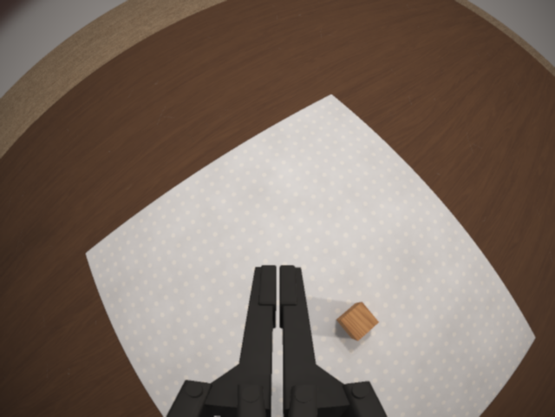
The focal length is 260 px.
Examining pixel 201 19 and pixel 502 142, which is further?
pixel 201 19

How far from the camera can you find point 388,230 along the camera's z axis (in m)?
0.252

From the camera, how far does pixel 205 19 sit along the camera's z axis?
445mm

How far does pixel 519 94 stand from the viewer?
338mm

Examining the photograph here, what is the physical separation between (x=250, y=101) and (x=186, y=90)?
105 mm

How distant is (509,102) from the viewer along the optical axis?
0.326 meters

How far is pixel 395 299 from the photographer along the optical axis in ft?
0.740

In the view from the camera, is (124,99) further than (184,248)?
Yes

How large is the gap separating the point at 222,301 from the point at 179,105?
0.888 feet

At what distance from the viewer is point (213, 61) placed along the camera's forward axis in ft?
1.231

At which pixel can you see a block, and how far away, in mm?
(357, 321), 199 mm

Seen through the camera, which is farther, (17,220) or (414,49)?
(414,49)

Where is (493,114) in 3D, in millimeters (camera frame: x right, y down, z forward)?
(360, -156, 314)

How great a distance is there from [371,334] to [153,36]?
2.117ft

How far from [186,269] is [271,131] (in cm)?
18.4

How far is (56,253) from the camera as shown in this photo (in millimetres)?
261

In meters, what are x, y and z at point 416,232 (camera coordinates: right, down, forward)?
(0.146, 0.025, 0.250)

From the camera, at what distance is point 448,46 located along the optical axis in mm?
388
